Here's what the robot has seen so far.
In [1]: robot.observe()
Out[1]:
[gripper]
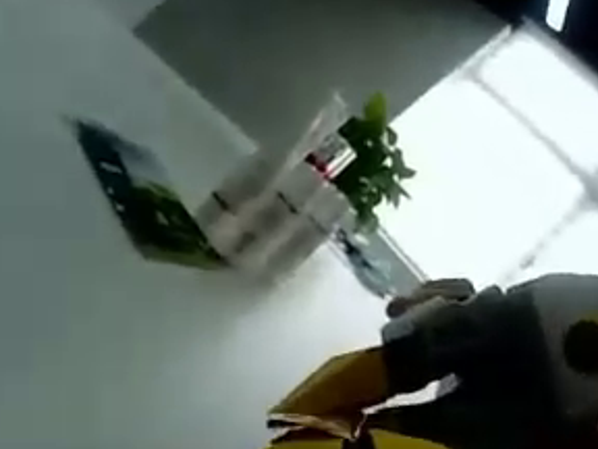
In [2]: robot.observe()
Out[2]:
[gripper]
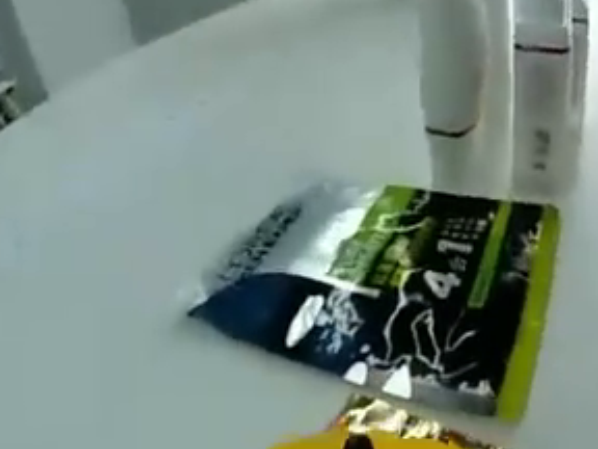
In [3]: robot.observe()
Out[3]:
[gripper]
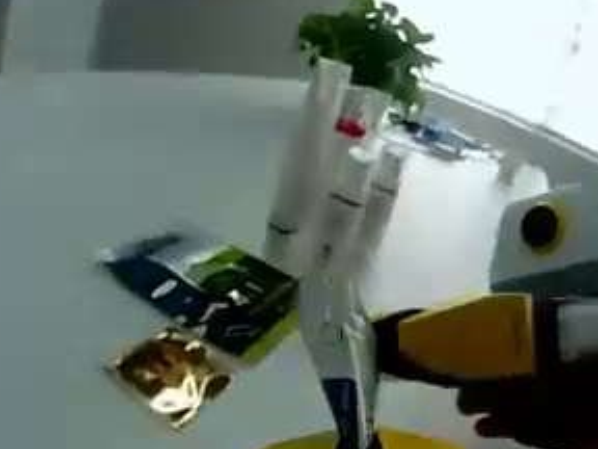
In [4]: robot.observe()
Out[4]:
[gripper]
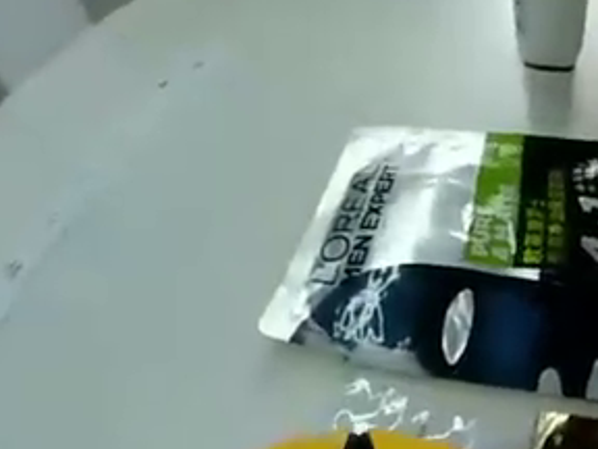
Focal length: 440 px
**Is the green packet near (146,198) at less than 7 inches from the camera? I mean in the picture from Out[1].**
no

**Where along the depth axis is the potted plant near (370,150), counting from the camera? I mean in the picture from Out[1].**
The potted plant near (370,150) sits about 43.7 inches away.

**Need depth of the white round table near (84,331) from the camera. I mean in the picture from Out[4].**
Its depth is about 7.4 inches.

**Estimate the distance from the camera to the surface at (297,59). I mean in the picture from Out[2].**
The depth is 19.7 inches.

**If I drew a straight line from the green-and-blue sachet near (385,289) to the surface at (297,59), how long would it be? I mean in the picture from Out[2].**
I'd say 15.4 inches.

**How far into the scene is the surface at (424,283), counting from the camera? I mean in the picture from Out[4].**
Depth: 5.6 inches.

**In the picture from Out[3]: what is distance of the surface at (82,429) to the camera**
Depth: 7.6 inches.

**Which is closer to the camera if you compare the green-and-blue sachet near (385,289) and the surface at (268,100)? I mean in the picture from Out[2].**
I'd say the green-and-blue sachet near (385,289).

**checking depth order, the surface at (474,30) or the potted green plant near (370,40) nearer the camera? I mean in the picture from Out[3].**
The potted green plant near (370,40) is closest.

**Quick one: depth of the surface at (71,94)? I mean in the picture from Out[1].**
That's 14.6 inches.

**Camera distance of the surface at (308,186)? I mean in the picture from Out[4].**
8.0 inches, roughly.

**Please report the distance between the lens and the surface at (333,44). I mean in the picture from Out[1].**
108.3 inches.

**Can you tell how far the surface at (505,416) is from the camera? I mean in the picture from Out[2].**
It's roughly 5.0 inches from the lens.

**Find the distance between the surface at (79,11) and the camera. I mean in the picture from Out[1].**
Somewhere near 25.4 inches.

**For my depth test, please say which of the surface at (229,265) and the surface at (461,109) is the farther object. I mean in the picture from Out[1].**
I think the surface at (461,109).

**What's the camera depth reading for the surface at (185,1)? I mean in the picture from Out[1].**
Roughly 125.7 inches.

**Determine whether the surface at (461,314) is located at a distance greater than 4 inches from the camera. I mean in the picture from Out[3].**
yes

